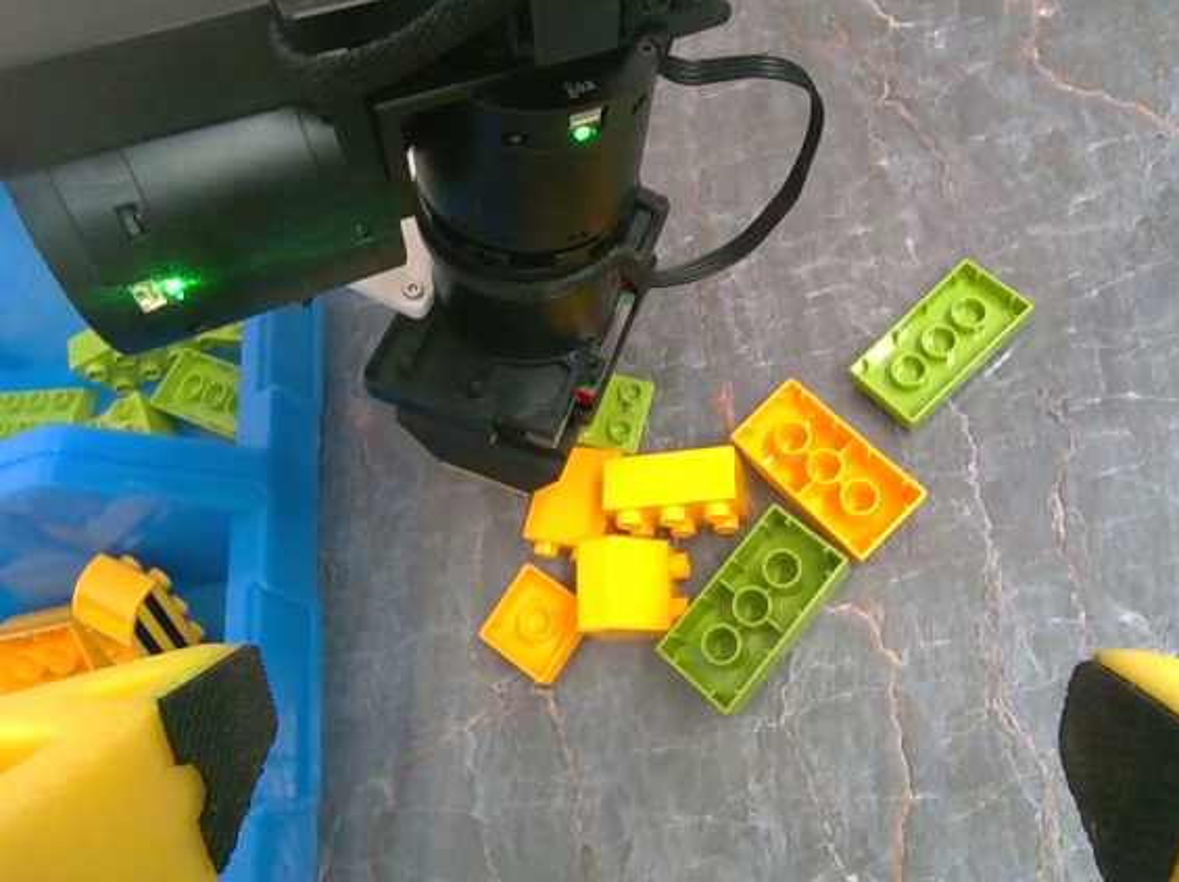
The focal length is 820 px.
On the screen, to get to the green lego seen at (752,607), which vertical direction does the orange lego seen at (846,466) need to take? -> down
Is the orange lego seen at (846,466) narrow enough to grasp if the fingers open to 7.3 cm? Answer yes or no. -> Yes
